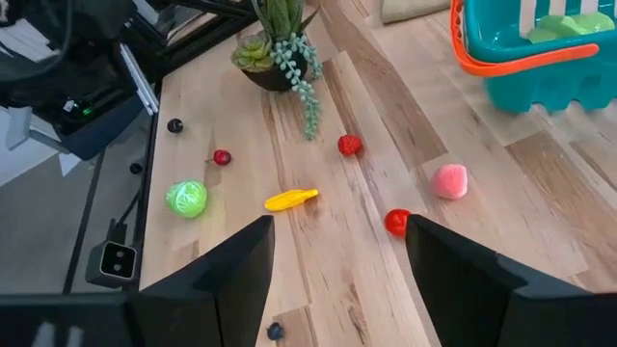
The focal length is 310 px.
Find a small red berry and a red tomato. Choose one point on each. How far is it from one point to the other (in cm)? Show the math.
Small red berry: at (350, 143), depth ≈ 34.6 cm
Red tomato: at (395, 221), depth ≈ 28.2 cm
Gap across the image ≈ 8.4 cm
Depth gap = 34.6 − 28.2 = 6.4 cm
Total distance = √(gap across the image² + depth gap²) = √(8.4² + 6.4²) = 10.6 cm
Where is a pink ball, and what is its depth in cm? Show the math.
Position in the image: (448, 178)
Edge pixels: (449, 164), (449, 199)
Apparent size = 199 − 164 = 35 px
True size ≈ 3.1 cm
Depth = focal length × true size ÷ apparent size = 310 × 3.1 ÷ 35 = 27.5 cm
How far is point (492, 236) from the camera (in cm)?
25.9
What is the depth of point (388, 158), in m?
0.336
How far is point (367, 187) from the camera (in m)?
0.329
